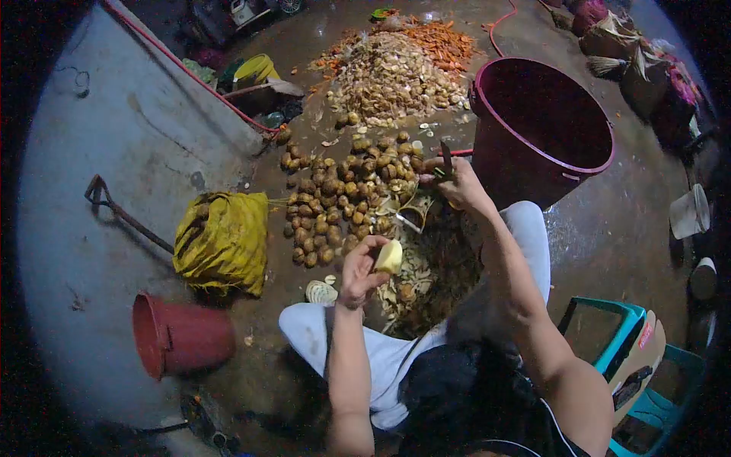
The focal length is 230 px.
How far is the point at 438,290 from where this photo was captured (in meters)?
0.81

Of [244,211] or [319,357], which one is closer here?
[319,357]

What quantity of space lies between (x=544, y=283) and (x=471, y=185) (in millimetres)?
266

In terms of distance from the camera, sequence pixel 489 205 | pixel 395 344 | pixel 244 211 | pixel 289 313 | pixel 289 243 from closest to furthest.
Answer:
pixel 489 205, pixel 289 313, pixel 395 344, pixel 244 211, pixel 289 243

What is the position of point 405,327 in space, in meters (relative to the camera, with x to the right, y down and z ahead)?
(0.120, 0.403, 0.870)

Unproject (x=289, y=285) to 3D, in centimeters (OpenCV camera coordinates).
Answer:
(-41.5, 28.6, 105.7)

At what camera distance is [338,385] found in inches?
14.37

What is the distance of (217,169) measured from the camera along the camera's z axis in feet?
3.69

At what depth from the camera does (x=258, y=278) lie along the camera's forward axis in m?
1.01

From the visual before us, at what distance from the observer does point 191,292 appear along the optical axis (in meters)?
0.79

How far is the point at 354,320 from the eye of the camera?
1.289 ft

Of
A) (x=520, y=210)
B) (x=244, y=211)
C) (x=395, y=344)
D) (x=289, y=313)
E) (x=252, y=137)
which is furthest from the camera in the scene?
(x=252, y=137)

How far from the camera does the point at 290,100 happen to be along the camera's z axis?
136.9cm

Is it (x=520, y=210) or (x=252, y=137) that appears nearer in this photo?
(x=520, y=210)

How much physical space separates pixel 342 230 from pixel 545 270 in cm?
85.0

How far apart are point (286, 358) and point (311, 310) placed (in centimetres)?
79.4

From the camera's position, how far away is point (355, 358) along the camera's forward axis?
0.38 meters

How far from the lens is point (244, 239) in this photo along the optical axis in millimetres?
891

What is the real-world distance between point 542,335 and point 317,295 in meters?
0.84

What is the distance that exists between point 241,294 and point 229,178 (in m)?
0.71

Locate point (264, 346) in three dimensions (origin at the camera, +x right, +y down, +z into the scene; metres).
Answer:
(-0.585, 0.629, 1.013)

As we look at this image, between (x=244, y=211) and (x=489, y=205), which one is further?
(x=244, y=211)

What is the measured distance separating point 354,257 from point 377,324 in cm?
66.0
